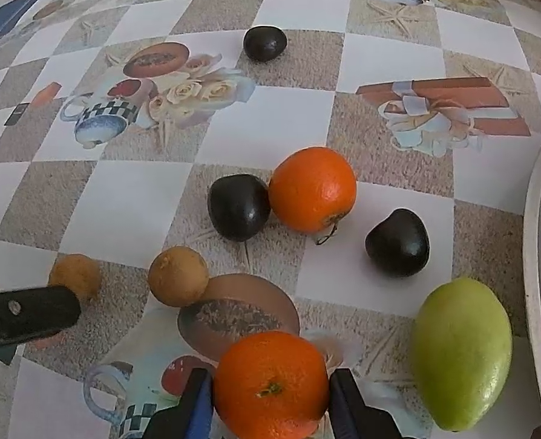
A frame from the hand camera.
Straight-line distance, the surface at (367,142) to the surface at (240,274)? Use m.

about 0.092 m

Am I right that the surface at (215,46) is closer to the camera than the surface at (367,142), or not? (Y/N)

N

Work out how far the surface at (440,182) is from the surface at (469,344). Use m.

about 0.090 m

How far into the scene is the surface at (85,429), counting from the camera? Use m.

about 0.133 m

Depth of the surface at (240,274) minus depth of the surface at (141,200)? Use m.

about -0.028 m

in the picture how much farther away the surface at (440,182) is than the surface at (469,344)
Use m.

about 0.066 m

